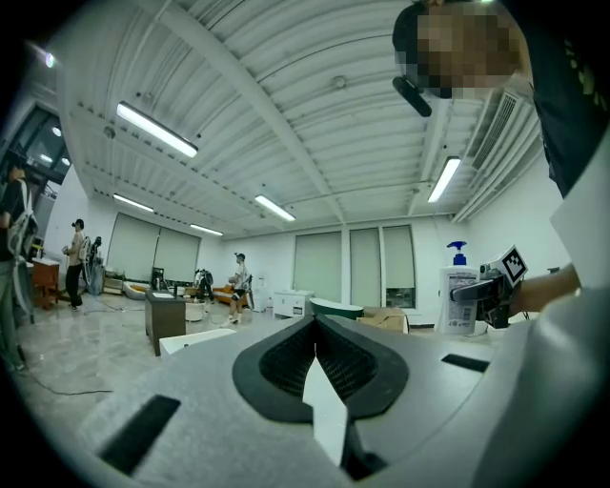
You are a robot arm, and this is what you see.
How far apart, point to point, are point (320, 205) and point (317, 251) (metres)?
=> Approx. 1.45 m.
What's the depth of point (320, 205) in this frame (metres)?
=> Approx. 3.33 m.
What is the distance between the camera and point (290, 208) (metres)?
=> Approx. 3.52 m.
What's the distance to point (281, 258) from the camera position (metres)?
=> Approx. 4.62 m.
